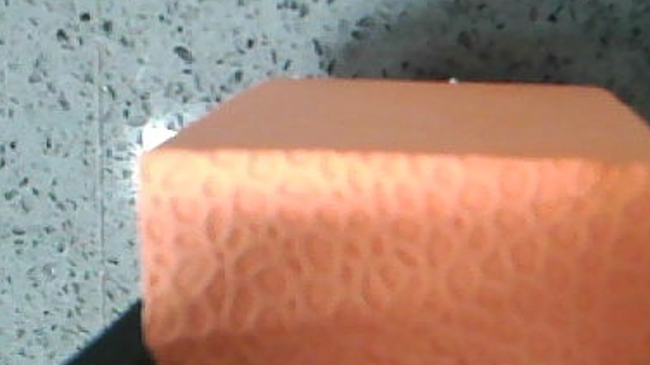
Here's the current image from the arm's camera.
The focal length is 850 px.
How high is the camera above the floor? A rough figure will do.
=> 158 millimetres
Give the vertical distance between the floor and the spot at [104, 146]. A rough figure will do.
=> 0 millimetres
